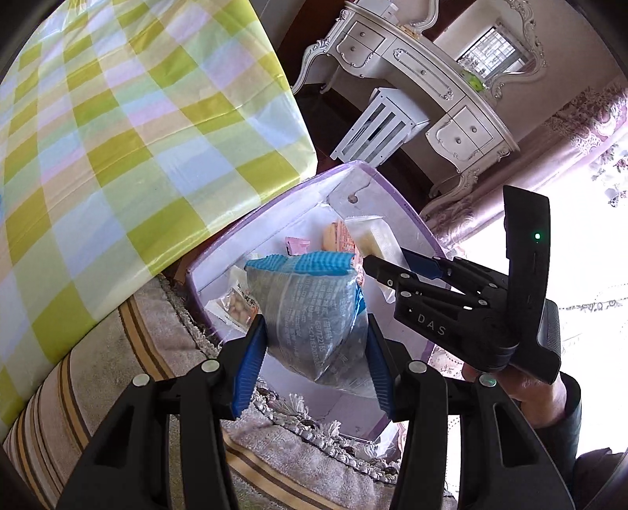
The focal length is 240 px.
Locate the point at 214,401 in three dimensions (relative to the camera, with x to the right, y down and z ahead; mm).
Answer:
(-31, 44, 61)

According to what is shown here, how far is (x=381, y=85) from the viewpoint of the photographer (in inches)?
50.40

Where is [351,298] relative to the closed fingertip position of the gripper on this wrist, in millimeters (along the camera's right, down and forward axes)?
(15, -19, -33)

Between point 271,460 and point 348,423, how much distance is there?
18.2cm

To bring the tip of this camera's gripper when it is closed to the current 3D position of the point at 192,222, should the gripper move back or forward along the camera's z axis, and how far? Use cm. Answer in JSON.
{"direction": "forward", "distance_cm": 3.5}

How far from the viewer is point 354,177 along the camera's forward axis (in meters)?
0.365

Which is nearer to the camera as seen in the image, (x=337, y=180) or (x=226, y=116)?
(x=226, y=116)

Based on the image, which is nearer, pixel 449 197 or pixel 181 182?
pixel 181 182

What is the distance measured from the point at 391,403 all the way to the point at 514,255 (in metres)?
0.100

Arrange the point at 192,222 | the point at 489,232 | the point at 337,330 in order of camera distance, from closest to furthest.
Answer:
the point at 337,330, the point at 192,222, the point at 489,232

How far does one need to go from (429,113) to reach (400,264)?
4.203ft

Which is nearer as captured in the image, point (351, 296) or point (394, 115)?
point (351, 296)

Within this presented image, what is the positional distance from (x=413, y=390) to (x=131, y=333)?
0.510 feet

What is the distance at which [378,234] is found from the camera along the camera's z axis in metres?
0.211

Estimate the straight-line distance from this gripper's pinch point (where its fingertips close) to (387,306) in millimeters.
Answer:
294

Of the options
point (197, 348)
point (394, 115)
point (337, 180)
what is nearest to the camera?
point (197, 348)

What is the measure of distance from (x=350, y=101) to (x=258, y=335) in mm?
1888

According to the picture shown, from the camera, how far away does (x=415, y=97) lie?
1071 millimetres

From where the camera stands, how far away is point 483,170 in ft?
3.077

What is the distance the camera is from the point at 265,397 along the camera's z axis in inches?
5.26

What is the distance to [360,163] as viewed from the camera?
33.7cm

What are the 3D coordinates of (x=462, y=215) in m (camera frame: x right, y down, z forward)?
(0.714, -0.220, 1.000)

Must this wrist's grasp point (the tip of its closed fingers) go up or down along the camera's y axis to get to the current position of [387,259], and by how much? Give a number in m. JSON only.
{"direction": "up", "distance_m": 0.036}

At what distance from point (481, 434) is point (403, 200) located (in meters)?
0.351

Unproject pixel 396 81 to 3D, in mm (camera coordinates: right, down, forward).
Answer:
(500, -1107, 1125)

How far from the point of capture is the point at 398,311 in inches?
5.63

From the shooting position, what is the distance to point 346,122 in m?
1.511
